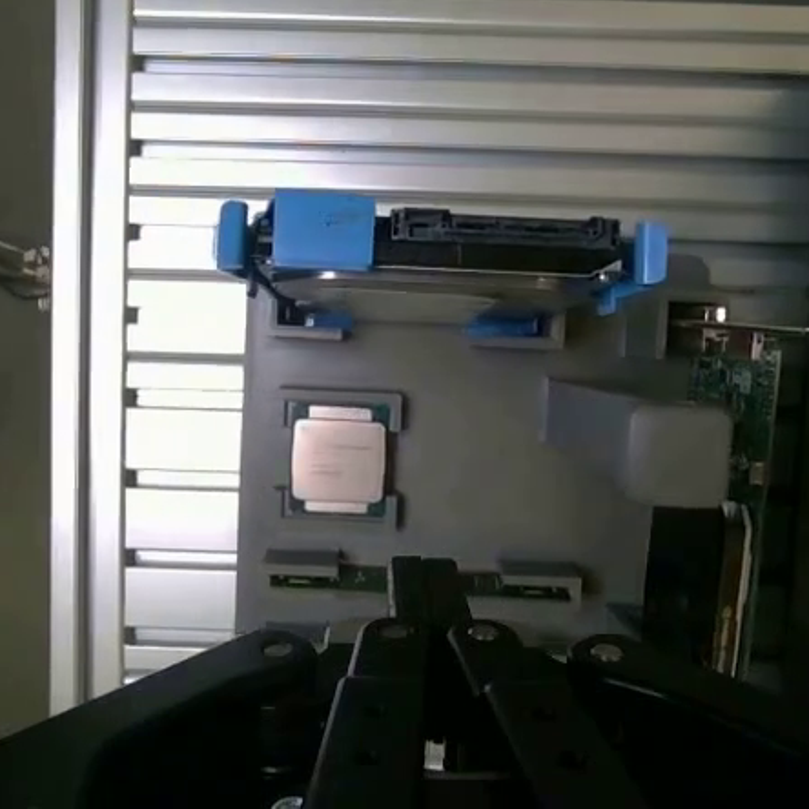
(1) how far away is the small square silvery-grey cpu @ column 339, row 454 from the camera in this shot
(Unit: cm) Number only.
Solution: 32.7
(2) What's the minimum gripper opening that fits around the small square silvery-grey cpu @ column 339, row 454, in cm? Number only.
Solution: 4.2
